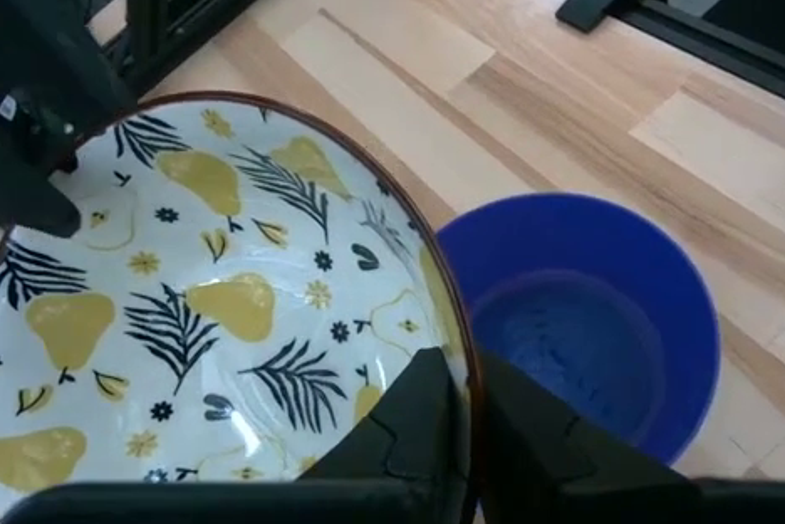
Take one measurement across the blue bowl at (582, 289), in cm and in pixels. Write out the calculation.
Actual size ≈ 11.0 cm
Edges: (463, 215), (715, 385)
Apparent size = √((715 - 463)² + (385 - 215)²) = 304 px
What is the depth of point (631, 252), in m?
0.208
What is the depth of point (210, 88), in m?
0.432
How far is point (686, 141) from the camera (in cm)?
25.6
